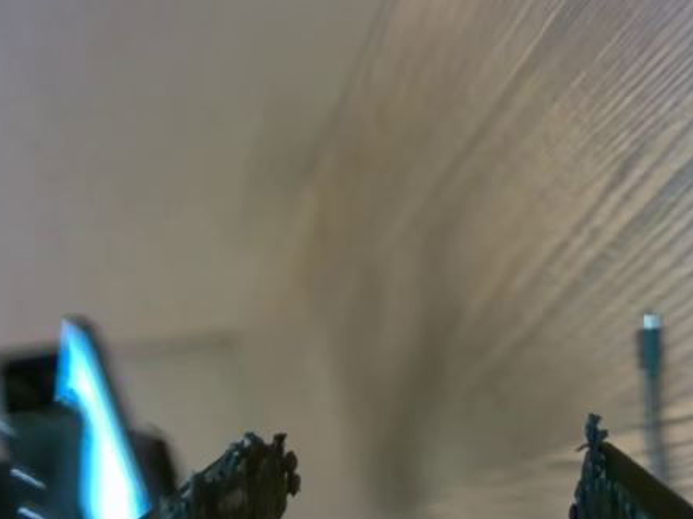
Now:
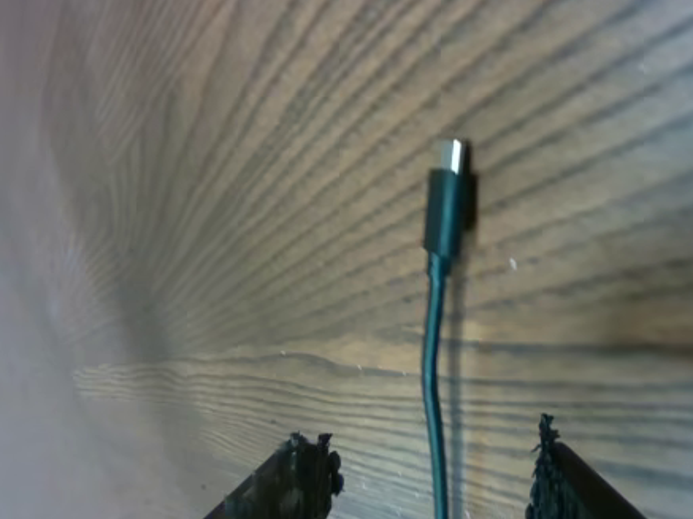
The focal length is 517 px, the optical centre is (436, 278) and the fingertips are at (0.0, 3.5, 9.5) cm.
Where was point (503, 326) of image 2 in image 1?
[689, 404]
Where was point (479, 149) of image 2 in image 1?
[663, 316]
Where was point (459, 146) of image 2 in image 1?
[652, 317]
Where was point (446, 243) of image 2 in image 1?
[652, 362]
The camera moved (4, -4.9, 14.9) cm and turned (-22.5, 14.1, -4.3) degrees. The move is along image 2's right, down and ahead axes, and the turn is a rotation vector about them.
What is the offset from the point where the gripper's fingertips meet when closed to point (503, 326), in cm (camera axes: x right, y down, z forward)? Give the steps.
Same point in image 1: (689, 404)
Lens distortion: small
With the camera's turn undone = (689, 404) rotated by (22.5, -14.1, 4.3) degrees = (539, 208)
Disparity in y = 208 - 326 = -118 px
Pixels from centre = 208 - 278 = -70 px
Depth = (focal length * move down - pixels from centre * move ahead) / disparity = (517 * (-4.9) - (-70) * 14.9) / (-118) = (-2533.3 - (-1043)) / (-118) = -1490.3 / (-118) = 12.6 cm
Right of the camera = (x - centre x) * depth / focal length = (503 - 436) * 12.6 / 517 = 1.6 cm
Down from the camera = (y - centre y) * depth / focal length = (326 - 278) * 12.6 / 517 = 1.2 cm
From the fingertips = (right, down, depth) - fingertips = (1.6, 1.2, 12.6) - (0.0, 3.5, 9.5) = (1.6, -2.3, 3.1) cm
Between the fingers? no
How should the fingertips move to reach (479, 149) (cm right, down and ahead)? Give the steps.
Same point in image 1: (663, 316)
Lens distortion: too large to triangulate
Depth: about 12.0 cm
Right of the camera = (x - centre x) * depth / focal length = (479 - 436) * 12.0 / 517 = 1.0 cm
Down from the camera = (y - centre y) * depth / focal length = (149 - 278) * 12.0 / 517 = -3.0 cm
From the fingertips = (right, down, depth) - fingertips = (1.0, -3.0, 12.0) - (0.0, 3.5, 9.5) = (1.0, -6.5, 2.5) cm
Between the fingers? no
